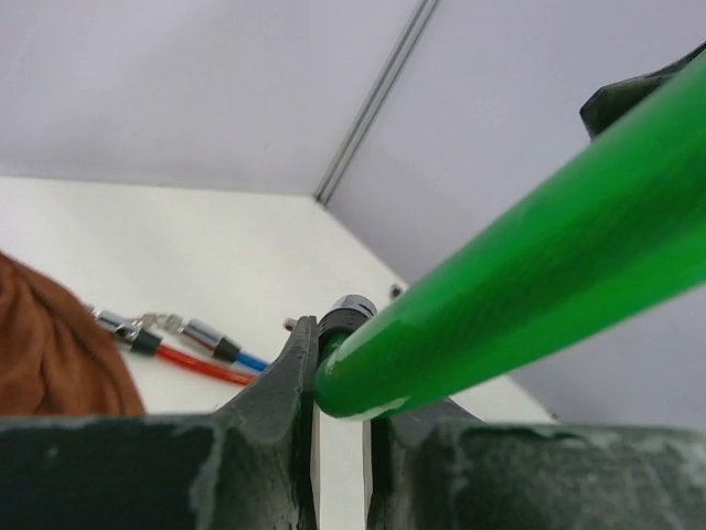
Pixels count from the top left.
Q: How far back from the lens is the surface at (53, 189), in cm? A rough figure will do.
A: I'd estimate 59 cm.
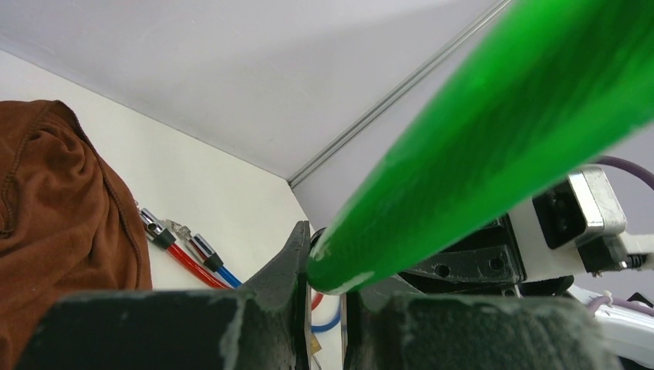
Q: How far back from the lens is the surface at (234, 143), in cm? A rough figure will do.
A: I'd estimate 86 cm.
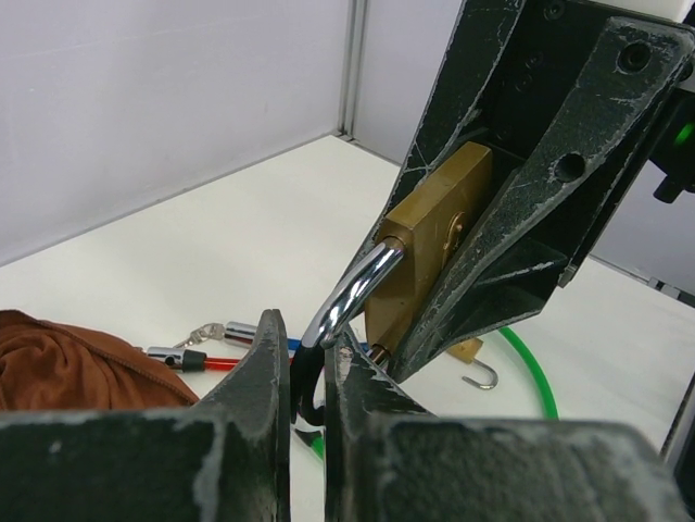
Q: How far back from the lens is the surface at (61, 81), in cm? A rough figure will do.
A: I'd estimate 56 cm.
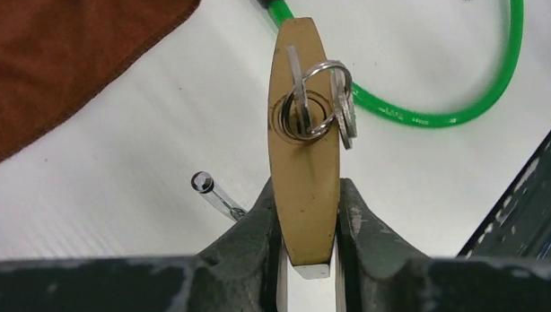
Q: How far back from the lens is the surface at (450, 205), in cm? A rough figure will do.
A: I'd estimate 31 cm.
